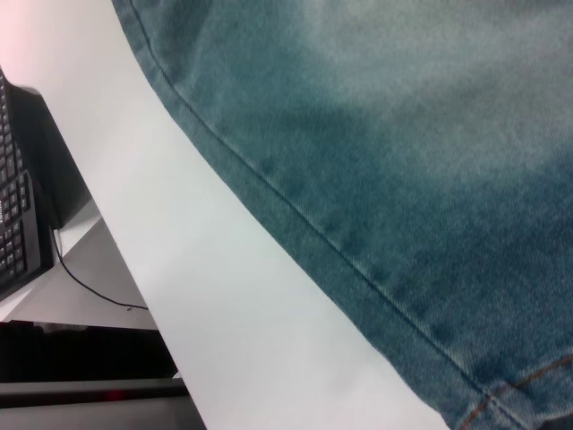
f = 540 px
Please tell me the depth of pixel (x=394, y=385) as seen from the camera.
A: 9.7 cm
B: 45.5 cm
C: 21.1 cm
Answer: C
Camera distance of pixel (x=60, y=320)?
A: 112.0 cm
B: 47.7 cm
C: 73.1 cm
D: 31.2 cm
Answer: C
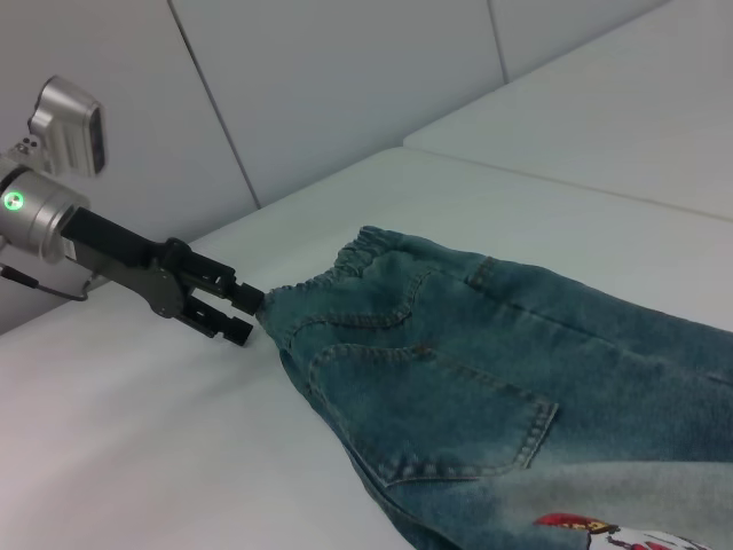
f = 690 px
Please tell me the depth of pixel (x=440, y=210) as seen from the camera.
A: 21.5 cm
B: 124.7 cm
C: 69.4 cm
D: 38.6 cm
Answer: C
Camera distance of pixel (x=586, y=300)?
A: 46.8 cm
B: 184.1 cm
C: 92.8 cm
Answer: A
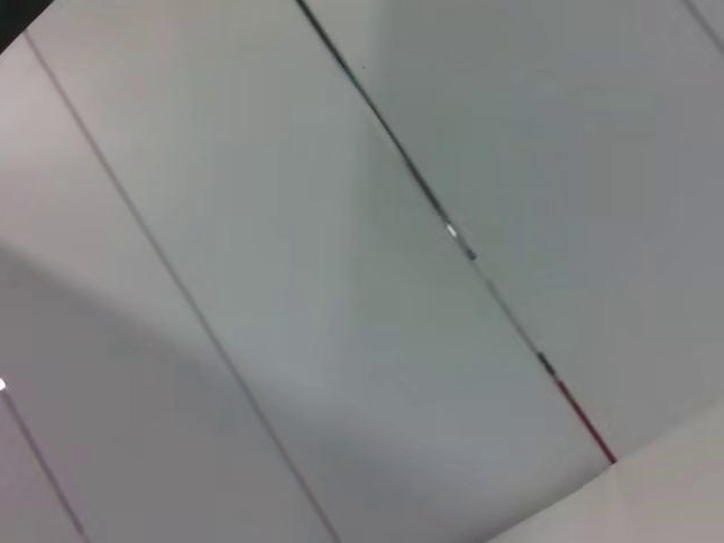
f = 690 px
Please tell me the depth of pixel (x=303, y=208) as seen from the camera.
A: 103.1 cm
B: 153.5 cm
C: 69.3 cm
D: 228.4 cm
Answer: C
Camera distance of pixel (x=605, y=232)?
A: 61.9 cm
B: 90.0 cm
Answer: A
